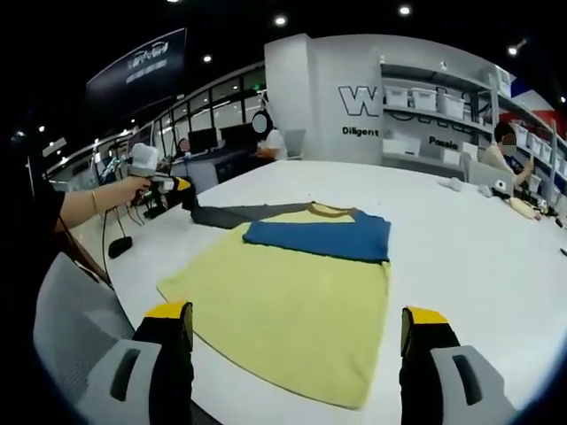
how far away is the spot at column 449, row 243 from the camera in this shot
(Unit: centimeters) 31.3 cm
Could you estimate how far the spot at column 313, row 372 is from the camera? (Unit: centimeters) 15.3 cm
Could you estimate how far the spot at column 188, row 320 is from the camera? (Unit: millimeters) 87 mm
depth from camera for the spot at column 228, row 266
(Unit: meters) 0.322 m
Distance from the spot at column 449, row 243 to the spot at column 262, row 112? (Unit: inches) 85.7 in
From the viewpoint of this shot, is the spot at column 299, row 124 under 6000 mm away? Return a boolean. true
